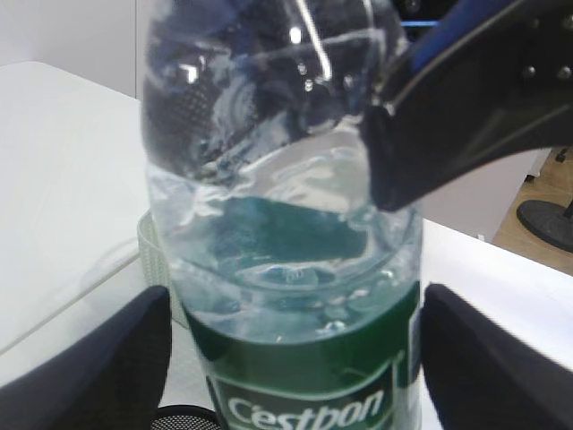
### How far is it from the spot at pixel [94, 411] over to the spot at pixel [477, 394]? In cm, please.
About 7.1 cm.

### How far is it from the spot at pixel [90, 262] over to the spot at pixel [26, 298]? In cm, please.
About 7.3 cm.

### How far is it from the spot at pixel [64, 75] over to the spot at pixel [164, 356]? In cm, please.
About 96.7 cm.

### What's the range from the camera to the spot at pixel [26, 298]? In cm, please.
About 43.4 cm.

### Could you estimate how far the spot at pixel [96, 205] is from the camera? In cm, please.
About 57.7 cm.

### the camera and the spot at pixel [64, 75] less than 70 cm apart? (Y/N)
N.

